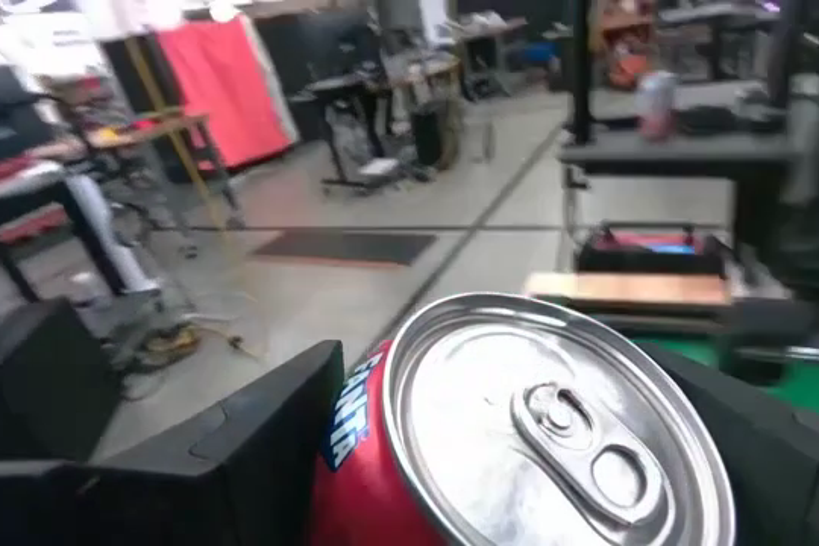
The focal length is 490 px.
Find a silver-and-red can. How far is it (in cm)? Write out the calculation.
Pixel: (519, 437)
Opposite edges: (334, 419), (699, 419)
Size in pixels = 699 - 334 = 365 px
Actual size ≈ 6.2 cm
Distance = focal length × actual size / size in pixels = 490 × 6.2 / 365 = 8.3 cm
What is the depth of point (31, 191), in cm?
241.7
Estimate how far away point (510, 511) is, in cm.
7.0
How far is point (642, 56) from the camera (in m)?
4.520
